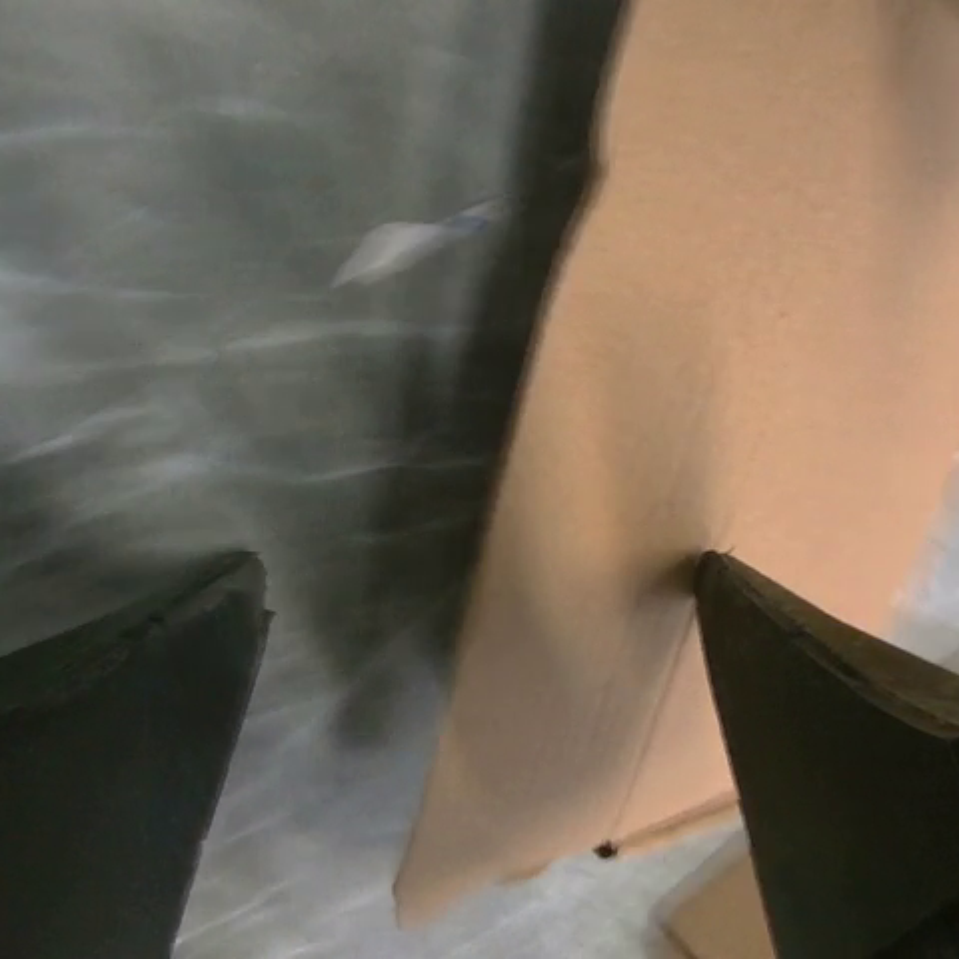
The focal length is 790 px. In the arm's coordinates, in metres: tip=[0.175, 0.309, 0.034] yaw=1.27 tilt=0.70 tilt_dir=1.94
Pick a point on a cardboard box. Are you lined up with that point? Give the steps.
Cardboard box: pixel (810, 260)
Going straight down, the gripper lands at: (474, 572)
Offset right in the image ≈ 0.057 m
Offset up in the image ≈ 0.055 m
Image right, in the arm's axes = (cos(yaw), sin(yaw)) = (cos(1.27), sin(1.27)) = (0.296, 0.955)
Image up, in the arm's axes = (-sin(yaw), cos(yaw)) = (-0.955, 0.296)
Move = offset right × image right + offset up × image up = 0.057 × (0.296, 0.955) + 0.055 × (-0.955, 0.296) = (-0.036, 0.071) m
New position = tip + move = (0.175, 0.309) + (-0.036, 0.071) = (0.139, 0.380) m
Length of the move = √((-0.036)² + 0.071²) = 0.080 m
Lined up (within 0.02 m)? 0.080 ≥ 0.02, so no
